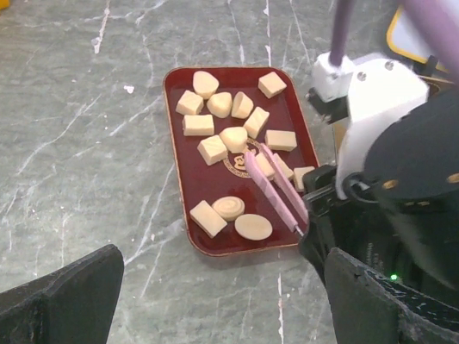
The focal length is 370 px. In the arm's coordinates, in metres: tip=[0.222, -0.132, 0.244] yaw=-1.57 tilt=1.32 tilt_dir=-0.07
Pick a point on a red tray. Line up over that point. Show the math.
Red tray: at (209, 183)
Where the gripper would land: (162, 324)
Gap right in the picture ≈ 0.038 m
Gap up in the picture ≈ 0.154 m
Picture right, in the arm's axes = (cos(yaw), sin(yaw)) = (cos(-1.57), sin(-1.57)) = (0.001, -1.000)
Picture up, in the arm's axes = (-sin(yaw), cos(yaw)) = (1.000, 0.001)
Move = gap right · picture right + gap up · picture up = 0.038 · (0.001, -1.000) + 0.154 · (1.000, 0.001) = (0.154, -0.038) m
New position = tip + move = (0.222, -0.132) + (0.154, -0.038) = (0.376, -0.170) m
Distance to move = √(0.154² + (-0.038)²) = 0.159 m
Lined up before moving (within 0.02 m)? 0.159 ≥ 0.02, so no
